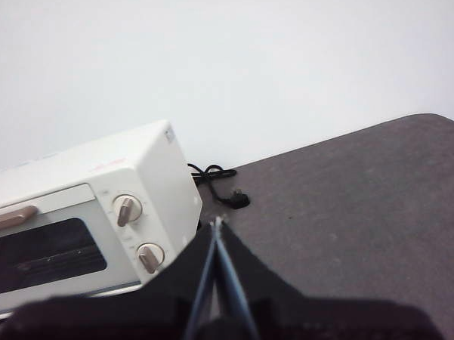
**Should you shift left or right to be lined up with the beige handle at x=13, y=218?
A) right B) left**
B

**How much reach is still needed along the approach axis to get level with the beige handle at x=13, y=218?
A) 245 millimeters B) 119 millimeters C) 503 millimeters**
A

